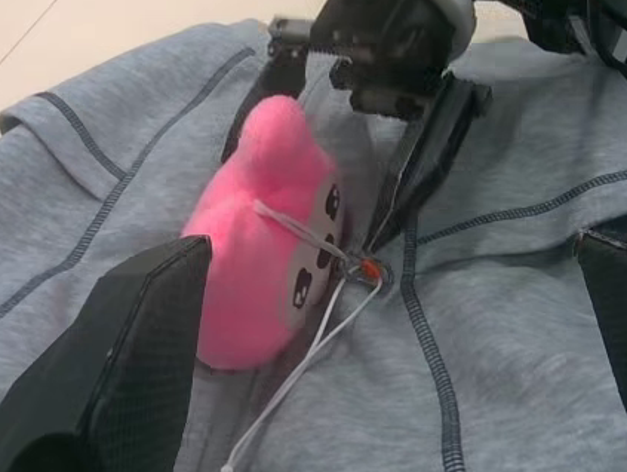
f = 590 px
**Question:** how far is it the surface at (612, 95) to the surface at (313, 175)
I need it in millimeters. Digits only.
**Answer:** 175

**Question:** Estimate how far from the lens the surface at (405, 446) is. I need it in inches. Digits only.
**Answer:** 6.8

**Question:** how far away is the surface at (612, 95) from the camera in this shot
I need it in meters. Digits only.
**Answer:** 0.285

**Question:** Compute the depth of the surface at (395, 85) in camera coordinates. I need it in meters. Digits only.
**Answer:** 0.236

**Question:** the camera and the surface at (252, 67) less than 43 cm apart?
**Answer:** Yes

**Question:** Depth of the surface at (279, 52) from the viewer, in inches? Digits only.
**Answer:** 10.4

